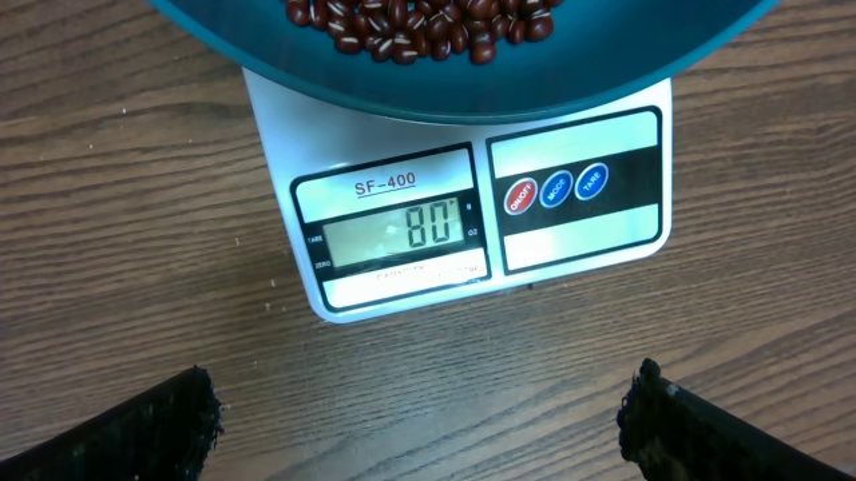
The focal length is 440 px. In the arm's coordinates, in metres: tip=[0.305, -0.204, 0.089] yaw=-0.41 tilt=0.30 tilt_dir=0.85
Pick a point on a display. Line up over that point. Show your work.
Display: at (396, 230)
Where the gripper would land: (409, 289)
Error right in the picture ~ -0.005 m
Error up in the picture ~ 0.025 m
Picture right, in the arm's axes = (cos(yaw), sin(yaw)) = (cos(-0.41), sin(-0.41)) = (0.917, -0.399)
Picture up, in the arm's axes = (-sin(yaw), cos(yaw)) = (0.399, 0.917)
Move = error right * picture right + error up * picture up = -0.005 * (0.917, -0.399) + 0.025 * (0.399, 0.917) = (0.005, 0.025) m
Target = tip + move = (0.305, -0.204) + (0.005, 0.025) = (0.310, -0.179) m
Length of the move = sqrt(0.005**2 + 0.025**2) = 0.025 m
Lined up before moving (within 0.02 m)? 0.025 >= 0.02, so no
